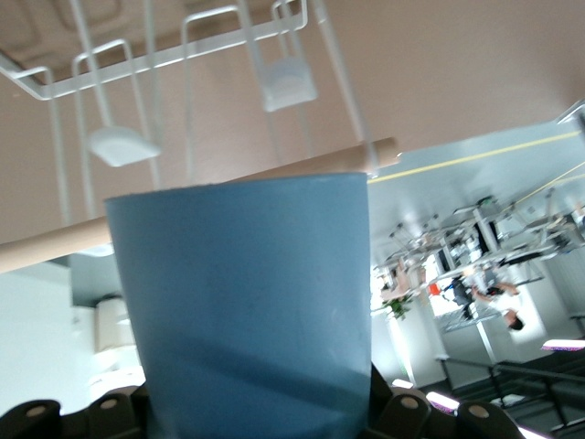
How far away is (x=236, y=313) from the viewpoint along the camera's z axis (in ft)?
0.255

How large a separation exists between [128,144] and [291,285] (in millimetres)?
97

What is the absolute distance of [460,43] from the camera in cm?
37.1

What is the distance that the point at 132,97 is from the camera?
0.322m

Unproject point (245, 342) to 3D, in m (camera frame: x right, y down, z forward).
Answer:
(-0.011, 0.027, 0.079)

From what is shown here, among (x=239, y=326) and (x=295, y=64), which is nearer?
(x=239, y=326)

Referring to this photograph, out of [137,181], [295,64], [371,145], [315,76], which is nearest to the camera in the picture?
[295,64]

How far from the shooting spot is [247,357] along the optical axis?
3.12 inches

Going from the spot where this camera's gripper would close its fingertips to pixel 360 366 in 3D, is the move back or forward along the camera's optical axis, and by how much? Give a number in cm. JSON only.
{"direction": "back", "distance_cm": 6.9}

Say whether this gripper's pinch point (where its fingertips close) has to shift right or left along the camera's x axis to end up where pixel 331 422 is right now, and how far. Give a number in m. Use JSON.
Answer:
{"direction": "right", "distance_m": 0.019}

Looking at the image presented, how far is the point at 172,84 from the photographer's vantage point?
321 millimetres

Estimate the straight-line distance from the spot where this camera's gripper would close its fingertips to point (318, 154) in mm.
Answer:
391

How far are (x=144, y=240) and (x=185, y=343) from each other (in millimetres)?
25

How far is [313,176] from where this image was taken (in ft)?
0.258

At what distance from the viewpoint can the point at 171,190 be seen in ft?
0.239

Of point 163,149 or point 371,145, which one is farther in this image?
point 163,149

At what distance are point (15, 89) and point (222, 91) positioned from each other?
6.55 inches

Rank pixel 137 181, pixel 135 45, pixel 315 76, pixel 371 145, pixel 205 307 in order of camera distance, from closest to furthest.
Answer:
pixel 205 307 → pixel 371 145 → pixel 135 45 → pixel 315 76 → pixel 137 181

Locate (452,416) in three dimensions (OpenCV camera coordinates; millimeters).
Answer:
(44, 54, 99)

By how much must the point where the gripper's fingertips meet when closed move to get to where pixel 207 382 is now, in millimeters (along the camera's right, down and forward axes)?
(-10, -26, -84)

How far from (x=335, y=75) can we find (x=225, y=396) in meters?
0.349

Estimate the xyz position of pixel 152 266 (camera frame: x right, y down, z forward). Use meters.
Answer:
(-0.032, 0.010, 0.079)

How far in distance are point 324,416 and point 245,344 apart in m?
0.029

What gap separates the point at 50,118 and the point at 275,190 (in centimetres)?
34.1

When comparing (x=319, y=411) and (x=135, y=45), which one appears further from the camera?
(x=135, y=45)

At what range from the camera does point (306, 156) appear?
51.7 centimetres

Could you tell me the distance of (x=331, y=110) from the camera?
42.5cm
